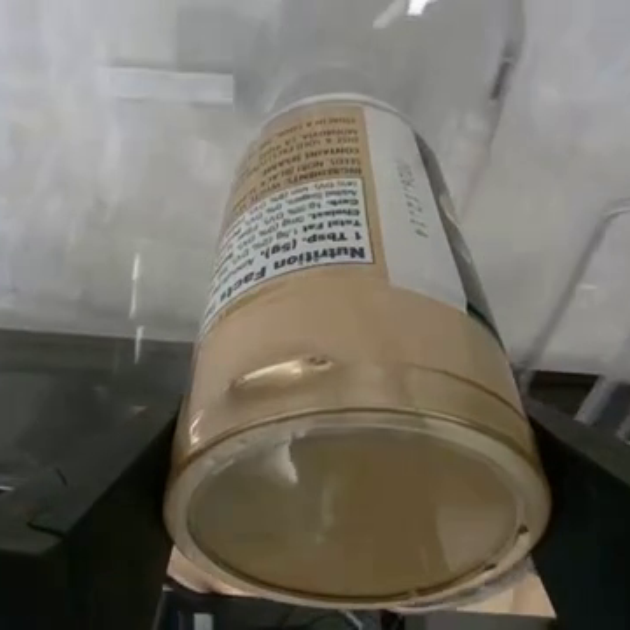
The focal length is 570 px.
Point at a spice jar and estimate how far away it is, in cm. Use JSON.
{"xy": [342, 298], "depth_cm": 8.8}
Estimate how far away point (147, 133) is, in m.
0.196
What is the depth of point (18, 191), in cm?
20.9
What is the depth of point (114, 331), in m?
0.242
